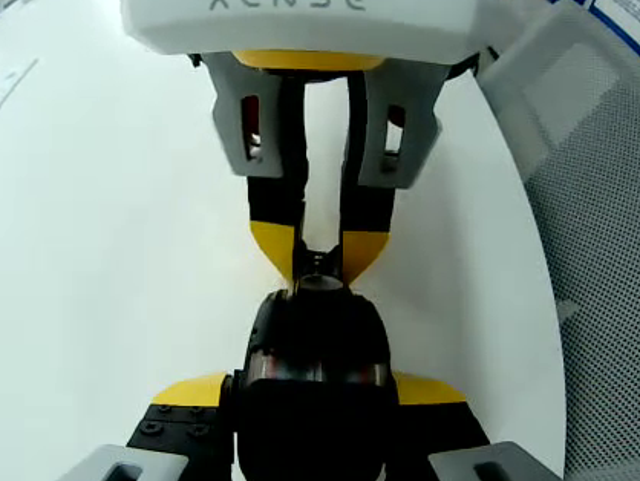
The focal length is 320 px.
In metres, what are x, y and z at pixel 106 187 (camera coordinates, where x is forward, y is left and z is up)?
(0.193, 0.151, 0.035)

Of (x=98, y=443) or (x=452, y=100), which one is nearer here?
(x=98, y=443)

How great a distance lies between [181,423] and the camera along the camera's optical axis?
0.235 feet

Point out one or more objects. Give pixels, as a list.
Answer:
- mesh chair (633, 288)

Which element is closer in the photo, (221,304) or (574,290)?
(221,304)

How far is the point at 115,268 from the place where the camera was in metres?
0.169

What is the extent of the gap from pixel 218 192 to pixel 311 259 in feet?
0.256

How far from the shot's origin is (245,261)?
18.1 centimetres

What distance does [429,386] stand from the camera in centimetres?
9.2

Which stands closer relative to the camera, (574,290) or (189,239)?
(189,239)

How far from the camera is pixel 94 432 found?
12.3cm

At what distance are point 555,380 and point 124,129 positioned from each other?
1.204 feet

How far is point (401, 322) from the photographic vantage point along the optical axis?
0.173 meters

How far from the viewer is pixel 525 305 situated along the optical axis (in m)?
0.183

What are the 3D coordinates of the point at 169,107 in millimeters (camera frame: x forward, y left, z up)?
(234, 126, 107)

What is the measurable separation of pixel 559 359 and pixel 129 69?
1.474 ft

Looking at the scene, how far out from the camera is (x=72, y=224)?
17.7 centimetres
